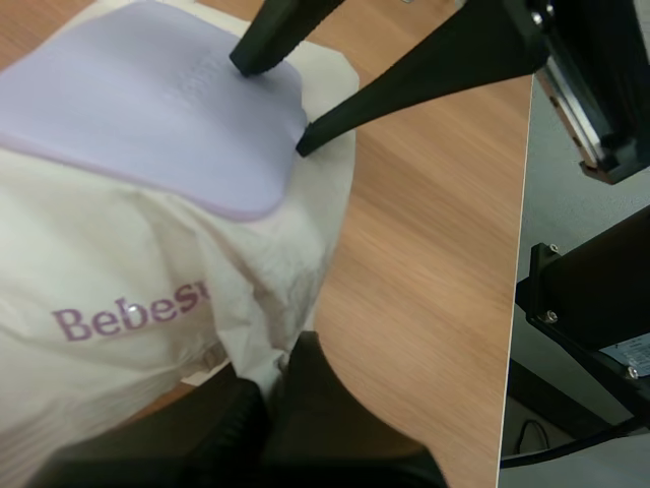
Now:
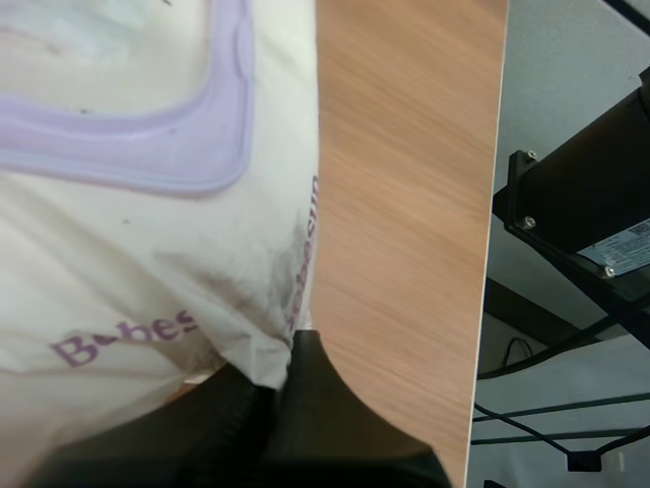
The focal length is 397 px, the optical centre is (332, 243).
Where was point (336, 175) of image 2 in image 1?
[369, 261]
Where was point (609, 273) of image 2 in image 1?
[633, 374]
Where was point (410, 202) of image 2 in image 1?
[438, 291]
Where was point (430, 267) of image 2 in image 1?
[455, 358]
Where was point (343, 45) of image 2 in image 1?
[380, 137]
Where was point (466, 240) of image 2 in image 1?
[490, 332]
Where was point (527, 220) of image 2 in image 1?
[549, 314]
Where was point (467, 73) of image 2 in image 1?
[493, 167]
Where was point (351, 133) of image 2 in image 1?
[385, 221]
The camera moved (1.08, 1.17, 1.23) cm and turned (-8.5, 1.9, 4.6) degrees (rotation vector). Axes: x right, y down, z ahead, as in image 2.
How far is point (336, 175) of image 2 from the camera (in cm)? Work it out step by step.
Same point in image 1: (369, 261)
Lens distortion: small
Corrected for the turn = (369, 261) rotated by (8.5, -1.9, -4.6) degrees = (355, 200)
Parallax in y = 200 - 175 = 25 px
Pixels from centre = 200 - 243 = -43 px
Depth = (focal length · move down - pixels from centre · move ahead) / parallax = (397 · 1.17 - (-43) · 1.23) / 25 = (464.49 - (-52.89)) / 25 = 517.38 / 25 = 20.7 cm
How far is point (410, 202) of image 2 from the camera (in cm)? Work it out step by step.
Same point in image 1: (438, 291)
Lens distortion: small
Corrected for the turn = (438, 291) rotated by (8.5, -1.9, -4.6) degrees = (425, 224)
Parallax in y = 224 - 202 = 22 px
Pixels from centre = 224 - 243 = -19 px
Depth = (focal length · move down - pixels from centre · move ahead) / parallax = (397 · 1.17 - (-19) · 1.23) / 22 = (464.49 - (-23.37)) / 22 = 487.86 / 22 = 22.2 cm
